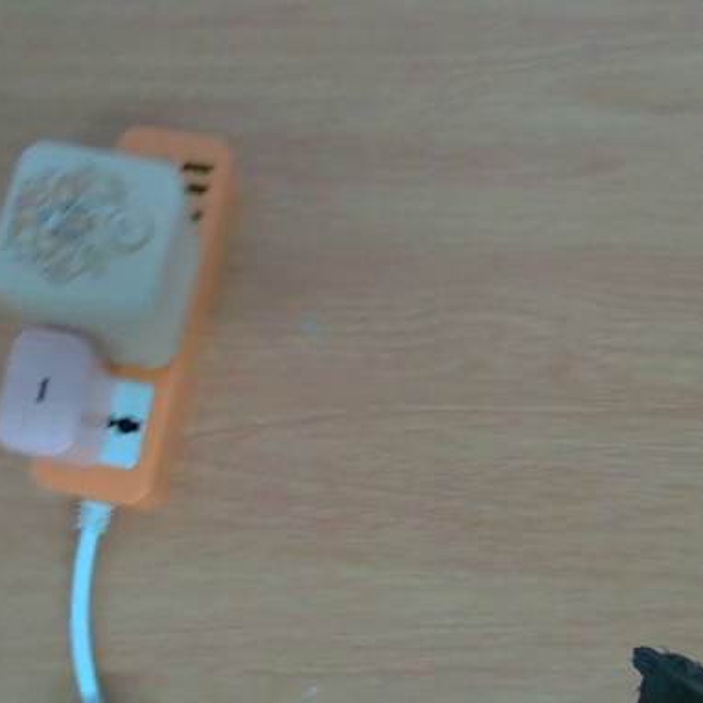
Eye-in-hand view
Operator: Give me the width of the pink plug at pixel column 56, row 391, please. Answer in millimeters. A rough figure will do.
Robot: 38 millimetres
